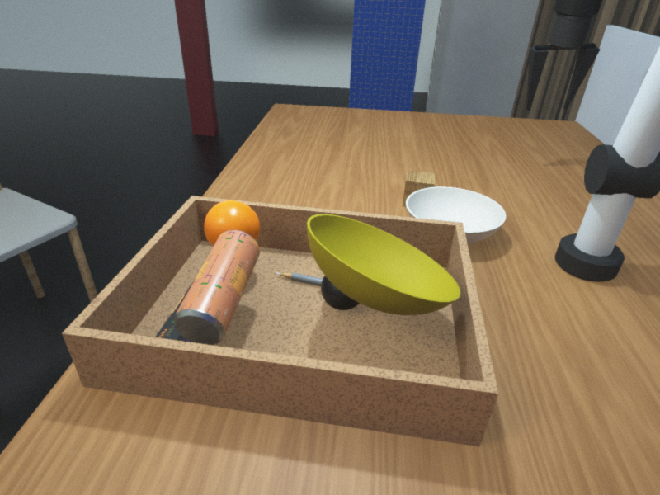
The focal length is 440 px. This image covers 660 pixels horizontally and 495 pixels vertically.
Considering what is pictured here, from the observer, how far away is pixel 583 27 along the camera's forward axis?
0.780 metres

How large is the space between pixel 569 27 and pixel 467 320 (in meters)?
0.620

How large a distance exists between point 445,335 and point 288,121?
0.879 m

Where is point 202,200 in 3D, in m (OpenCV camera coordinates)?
(-0.189, -0.070, 0.659)

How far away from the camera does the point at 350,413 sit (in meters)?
0.419

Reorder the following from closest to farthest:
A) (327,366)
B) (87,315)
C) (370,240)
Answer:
(327,366), (87,315), (370,240)

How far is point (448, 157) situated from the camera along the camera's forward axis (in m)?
1.049

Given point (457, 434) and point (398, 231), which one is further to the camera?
point (398, 231)

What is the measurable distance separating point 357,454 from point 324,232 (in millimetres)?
246

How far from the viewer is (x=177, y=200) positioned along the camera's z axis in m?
2.490

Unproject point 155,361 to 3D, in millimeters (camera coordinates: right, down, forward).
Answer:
(-165, 108, 421)

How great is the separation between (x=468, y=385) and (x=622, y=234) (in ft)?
1.832

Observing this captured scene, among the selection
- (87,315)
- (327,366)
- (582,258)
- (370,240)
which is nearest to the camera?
(327,366)

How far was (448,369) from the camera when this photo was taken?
491 millimetres

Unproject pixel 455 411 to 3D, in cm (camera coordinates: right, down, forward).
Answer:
(11.2, 14.6, 39.5)

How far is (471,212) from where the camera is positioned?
77.6 cm

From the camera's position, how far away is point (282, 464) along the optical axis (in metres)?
0.396

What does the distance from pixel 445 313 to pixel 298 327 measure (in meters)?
0.189

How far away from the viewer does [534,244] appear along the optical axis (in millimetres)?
726

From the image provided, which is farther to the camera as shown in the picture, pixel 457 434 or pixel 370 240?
pixel 370 240

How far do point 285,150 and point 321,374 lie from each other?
0.746 metres

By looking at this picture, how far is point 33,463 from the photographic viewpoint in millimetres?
389
